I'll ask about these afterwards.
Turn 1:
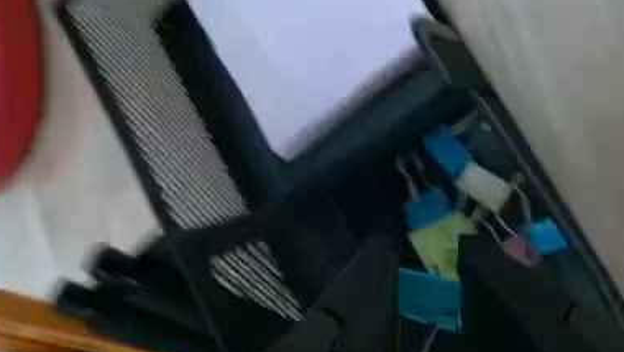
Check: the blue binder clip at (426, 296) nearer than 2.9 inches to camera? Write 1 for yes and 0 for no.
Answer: 0
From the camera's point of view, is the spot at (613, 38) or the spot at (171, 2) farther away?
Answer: The spot at (171, 2).
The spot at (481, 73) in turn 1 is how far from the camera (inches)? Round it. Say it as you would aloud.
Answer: Seven inches.
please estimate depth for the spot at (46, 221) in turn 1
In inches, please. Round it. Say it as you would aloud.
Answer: Twelve inches.
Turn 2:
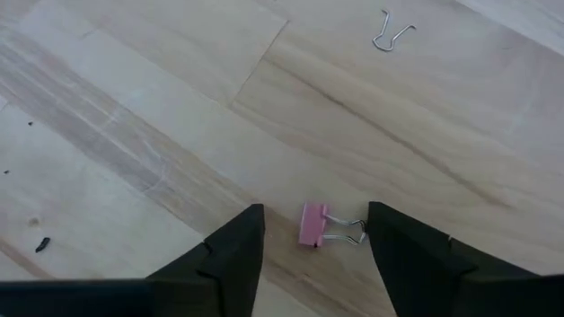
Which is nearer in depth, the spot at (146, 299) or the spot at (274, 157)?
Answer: The spot at (146, 299).
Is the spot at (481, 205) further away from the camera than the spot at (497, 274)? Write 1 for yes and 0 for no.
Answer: 1
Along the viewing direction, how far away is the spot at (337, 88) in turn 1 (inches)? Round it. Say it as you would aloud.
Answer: Seven inches.
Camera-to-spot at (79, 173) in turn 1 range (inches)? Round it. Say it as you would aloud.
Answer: Eleven inches.
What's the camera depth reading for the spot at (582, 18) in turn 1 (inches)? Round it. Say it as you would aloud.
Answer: Six inches.
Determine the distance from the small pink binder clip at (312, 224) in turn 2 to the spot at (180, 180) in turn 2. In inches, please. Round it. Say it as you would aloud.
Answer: Two inches.
